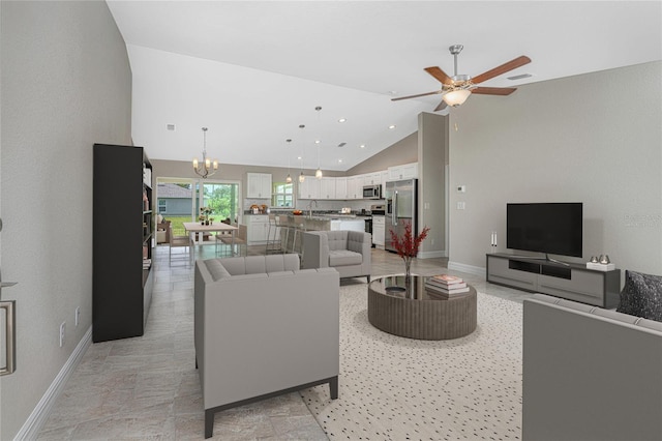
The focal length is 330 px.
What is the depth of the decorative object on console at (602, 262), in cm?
383.9
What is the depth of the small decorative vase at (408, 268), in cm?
337.7
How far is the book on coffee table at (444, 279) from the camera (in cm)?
308.6
